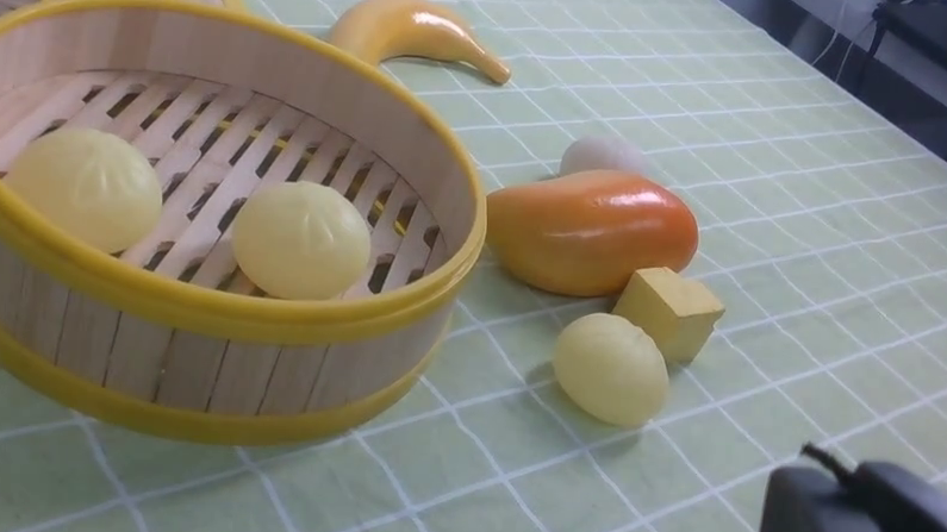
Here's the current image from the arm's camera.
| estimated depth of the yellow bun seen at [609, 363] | 18.6 in. |
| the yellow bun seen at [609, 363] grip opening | 2.2 in. |
